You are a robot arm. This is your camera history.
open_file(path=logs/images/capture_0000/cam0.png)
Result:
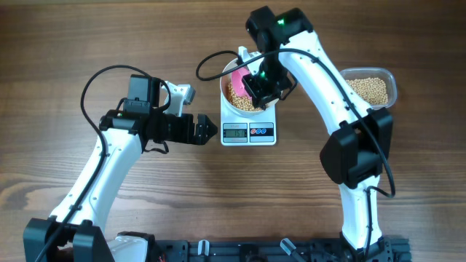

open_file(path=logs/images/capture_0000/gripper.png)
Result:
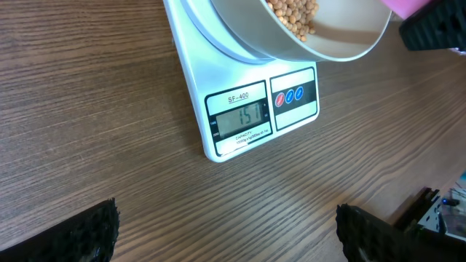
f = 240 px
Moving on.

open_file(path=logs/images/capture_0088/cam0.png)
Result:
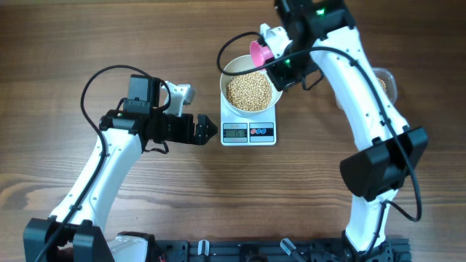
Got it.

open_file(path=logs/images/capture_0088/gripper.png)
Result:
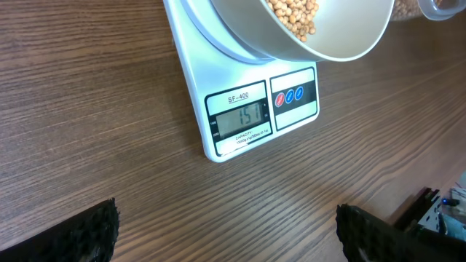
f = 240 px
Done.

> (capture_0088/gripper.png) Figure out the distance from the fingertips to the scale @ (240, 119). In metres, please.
0.127
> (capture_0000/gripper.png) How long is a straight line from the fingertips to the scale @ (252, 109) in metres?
0.137
